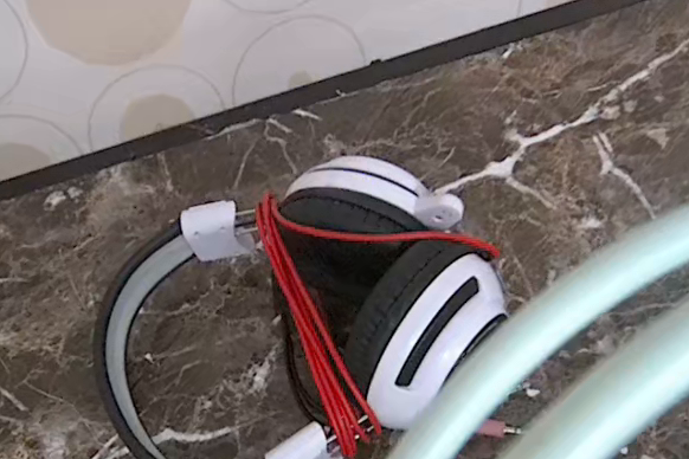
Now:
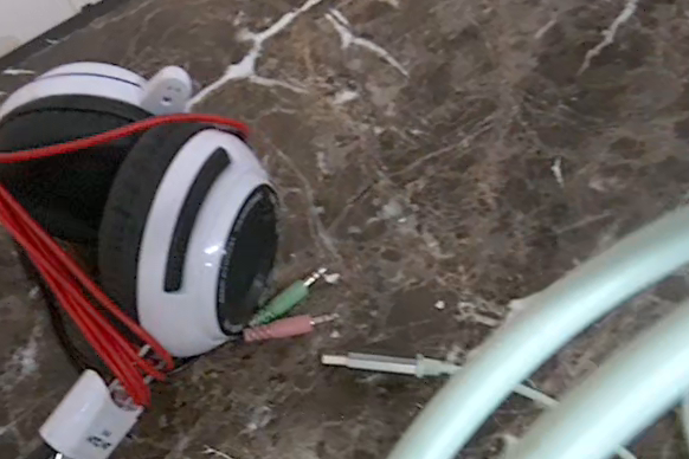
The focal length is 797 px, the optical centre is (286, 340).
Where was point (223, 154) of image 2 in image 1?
[474, 283]
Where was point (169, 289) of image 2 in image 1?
[401, 383]
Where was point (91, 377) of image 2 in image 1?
[316, 429]
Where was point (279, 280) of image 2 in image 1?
hidden
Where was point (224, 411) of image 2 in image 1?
out of view
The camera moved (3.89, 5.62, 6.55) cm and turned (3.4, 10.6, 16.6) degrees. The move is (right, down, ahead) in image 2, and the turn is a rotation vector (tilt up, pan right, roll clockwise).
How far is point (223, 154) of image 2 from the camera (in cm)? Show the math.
Same point in image 1: (474, 283)
Lens distortion: small, but non-square pixels can throw off triangulation
Estimated depth: about 33.9 cm
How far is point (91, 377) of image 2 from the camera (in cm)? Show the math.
Same point in image 1: (316, 429)
Lens distortion: small
With the camera's turn undone = (316, 429) rotated by (-3.4, -10.6, -16.6) degrees = (201, 486)
Parallax in x = 201 - 91 = 110 px
Pixels from centre = 201 - 286 = -85 px
Depth = (focal length * move right - pixels from centre * move ahead) / parallax = (797 * 3.89 - (-85) * 6.55) / 110 = (3100.33 - (-556.75)) / 110 = 3657.08 / 110 = 33.2 cm
